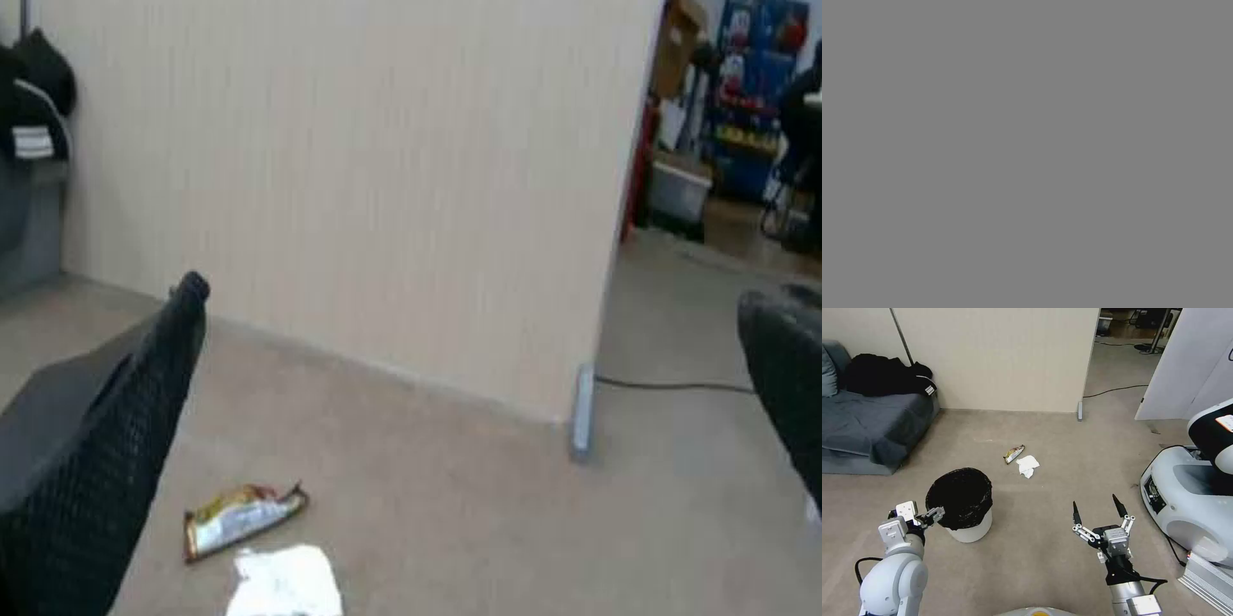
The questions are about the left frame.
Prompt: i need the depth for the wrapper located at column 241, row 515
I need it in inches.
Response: 33.2 inches

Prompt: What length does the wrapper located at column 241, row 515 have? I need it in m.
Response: 0.182 metres

